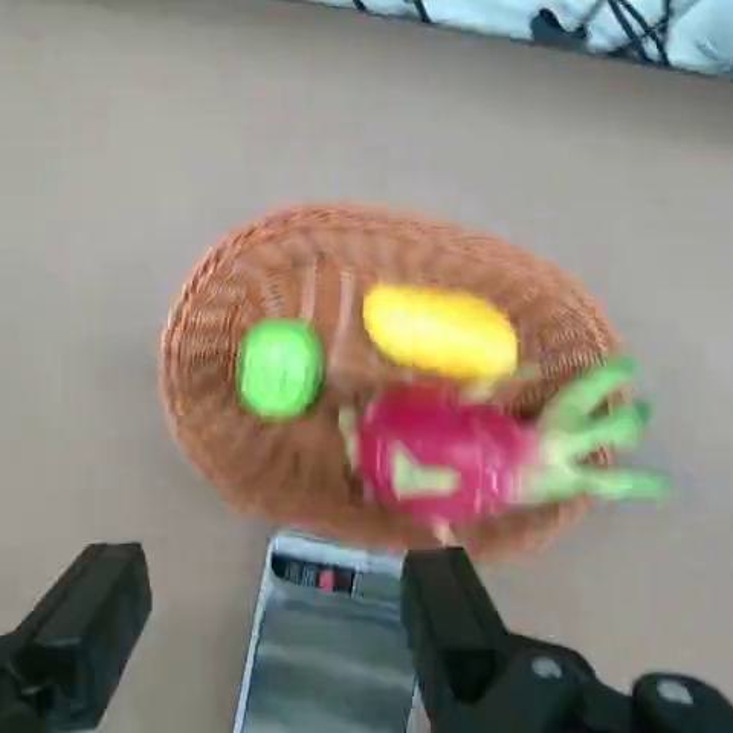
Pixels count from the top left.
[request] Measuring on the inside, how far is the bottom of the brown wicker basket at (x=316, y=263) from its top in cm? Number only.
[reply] 5.7
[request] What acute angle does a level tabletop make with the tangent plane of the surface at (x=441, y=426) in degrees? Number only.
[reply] 39
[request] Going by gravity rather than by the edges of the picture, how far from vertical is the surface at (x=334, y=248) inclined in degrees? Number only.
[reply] 24
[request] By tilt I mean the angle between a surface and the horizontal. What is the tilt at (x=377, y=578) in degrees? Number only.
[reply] 1
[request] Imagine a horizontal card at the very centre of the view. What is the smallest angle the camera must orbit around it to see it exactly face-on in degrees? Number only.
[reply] 6
